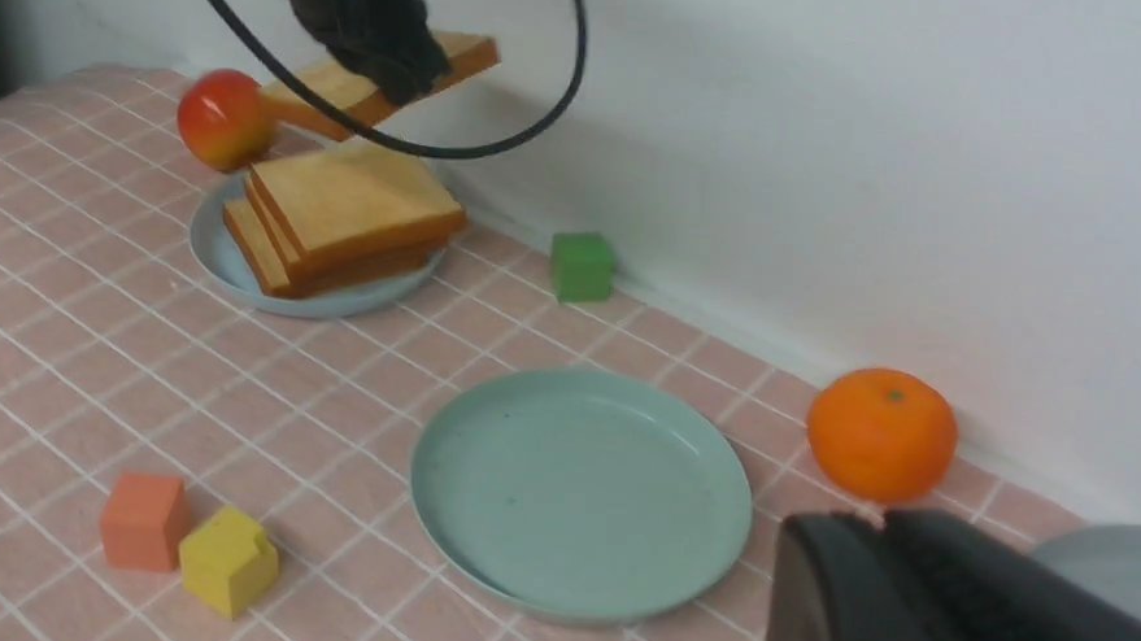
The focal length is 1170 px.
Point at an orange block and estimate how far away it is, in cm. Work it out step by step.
Location: (144, 514)
Edges: (141, 568), (149, 475)
Size in the image = √((149 − 141)² + (568 − 475)²) = 93 px
Actual size ≈ 4.8 cm
Distance from the camera = focal length × actual size / size in the image = 1170 × 4.8 / 93 = 60.4 cm
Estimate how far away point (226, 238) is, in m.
0.861
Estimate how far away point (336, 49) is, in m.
0.588
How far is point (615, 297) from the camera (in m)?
0.814
